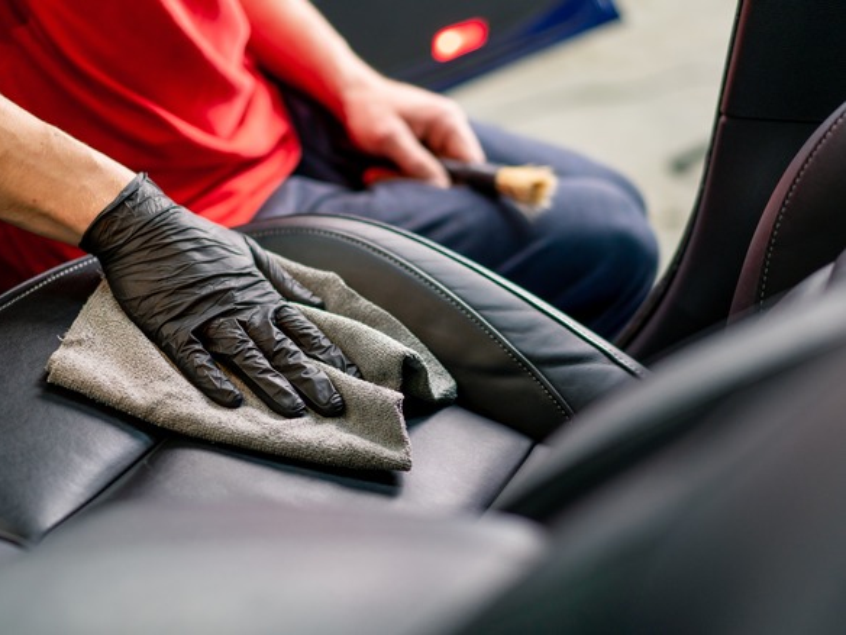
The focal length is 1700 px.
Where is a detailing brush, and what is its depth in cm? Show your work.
Location: (509, 183)
Opposite edges: (442, 164), (554, 193)
Apparent span = √((554 - 442)² + (193 - 164)²) = 116 px
True span ≈ 10.2 cm
Depth = focal length × true span / apparent span = 1700 × 10.2 / 116 = 149.5 cm
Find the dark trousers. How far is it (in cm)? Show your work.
Location: (494, 231)
Opposite edges: (300, 167), (656, 263)
Apparent span = √((656 - 300)² + (263 - 167)²) = 369 px
True span ≈ 33.2 cm
Depth = focal length × true span / apparent span = 1700 × 33.2 / 369 = 153.0 cm
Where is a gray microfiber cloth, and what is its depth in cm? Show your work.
Location: (252, 425)
Opposite edges: (47, 364), (452, 396)
Apparent span = √((452 - 47)² + (396 - 364)²) = 406 px
True span ≈ 28.5 cm
Depth = focal length × true span / apparent span = 1700 × 28.5 / 406 = 119.3 cm
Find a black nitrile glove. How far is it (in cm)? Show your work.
Location: (215, 302)
Opposite edges: (105, 209), (342, 412)
Apparent span = √((342 - 105)² + (412 - 209)²) = 312 px
True span ≈ 23.2 cm
Depth = focal length × true span / apparent span = 1700 × 23.2 / 312 = 126.4 cm
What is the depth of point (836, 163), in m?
1.214
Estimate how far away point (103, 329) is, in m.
1.237
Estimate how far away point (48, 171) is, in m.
1.323
